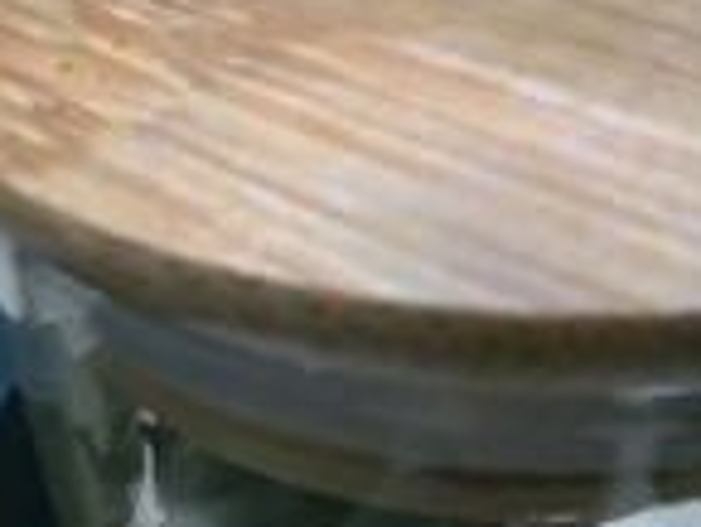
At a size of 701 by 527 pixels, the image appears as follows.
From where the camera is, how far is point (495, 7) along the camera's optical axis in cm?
6.1

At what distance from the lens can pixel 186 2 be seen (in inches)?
2.39

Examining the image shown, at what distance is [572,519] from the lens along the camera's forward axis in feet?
0.163

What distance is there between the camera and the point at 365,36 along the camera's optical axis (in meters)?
0.058

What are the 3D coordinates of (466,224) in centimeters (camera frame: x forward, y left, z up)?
(4.4, -0.5, 0.2)

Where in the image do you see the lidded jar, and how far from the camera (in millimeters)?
(495, 273), 42 millimeters

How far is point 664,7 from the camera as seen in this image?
2.41 inches

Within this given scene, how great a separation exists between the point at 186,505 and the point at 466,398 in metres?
0.019

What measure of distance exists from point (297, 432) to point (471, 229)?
0.041 feet

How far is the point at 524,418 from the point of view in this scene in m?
0.044

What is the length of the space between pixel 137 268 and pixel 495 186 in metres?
0.016

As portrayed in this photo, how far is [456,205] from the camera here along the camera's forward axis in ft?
0.149

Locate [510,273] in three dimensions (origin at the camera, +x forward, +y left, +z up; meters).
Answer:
(0.042, -0.006, 0.000)

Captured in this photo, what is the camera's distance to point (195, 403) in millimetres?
50
